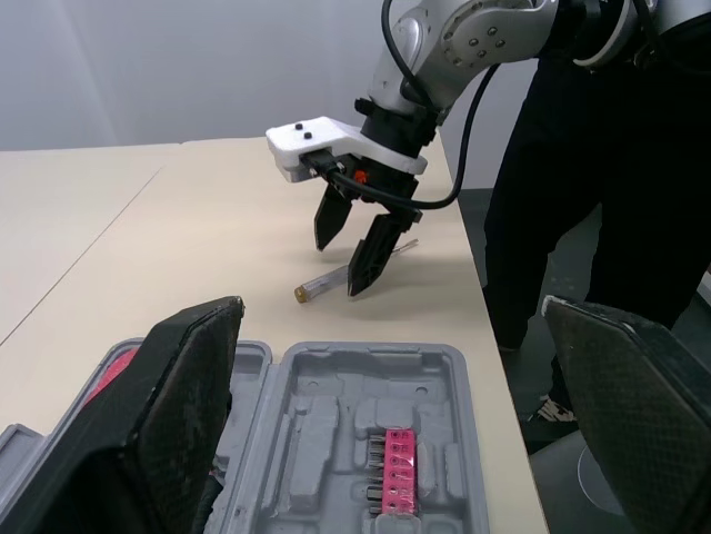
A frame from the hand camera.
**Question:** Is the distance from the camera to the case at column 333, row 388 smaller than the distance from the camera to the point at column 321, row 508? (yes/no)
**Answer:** No.

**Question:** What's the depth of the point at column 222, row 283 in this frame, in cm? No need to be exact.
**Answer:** It's 38 cm away.

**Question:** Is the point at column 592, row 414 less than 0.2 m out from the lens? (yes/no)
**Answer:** Yes.

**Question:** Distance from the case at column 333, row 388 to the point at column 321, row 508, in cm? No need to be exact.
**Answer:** It's about 7 cm.

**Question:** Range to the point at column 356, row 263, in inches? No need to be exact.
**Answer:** Somewhere near 13 in.

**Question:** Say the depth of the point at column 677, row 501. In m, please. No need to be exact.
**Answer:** I'd say 0.06 m.

